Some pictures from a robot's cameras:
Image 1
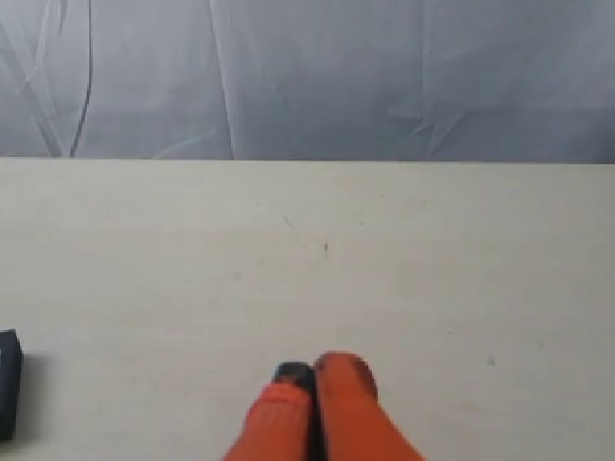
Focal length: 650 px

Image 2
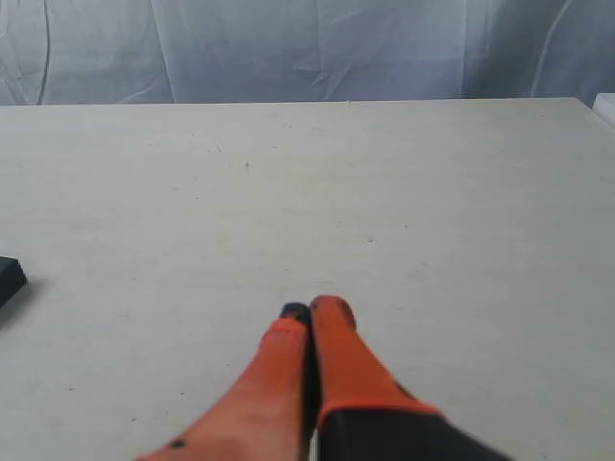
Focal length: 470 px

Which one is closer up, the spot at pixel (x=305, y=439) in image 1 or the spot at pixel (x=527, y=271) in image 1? The spot at pixel (x=305, y=439) in image 1
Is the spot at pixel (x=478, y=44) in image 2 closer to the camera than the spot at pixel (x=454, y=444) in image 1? No
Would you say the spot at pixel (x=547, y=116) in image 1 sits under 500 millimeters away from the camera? No
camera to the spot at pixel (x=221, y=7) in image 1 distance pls 756 millimeters
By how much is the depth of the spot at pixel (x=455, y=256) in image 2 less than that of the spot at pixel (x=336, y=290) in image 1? 106 millimeters
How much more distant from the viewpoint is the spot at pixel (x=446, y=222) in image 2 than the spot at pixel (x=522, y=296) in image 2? 79 millimeters
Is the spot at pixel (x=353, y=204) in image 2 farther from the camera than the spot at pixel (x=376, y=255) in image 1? No
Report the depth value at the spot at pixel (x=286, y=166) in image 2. 537 millimeters
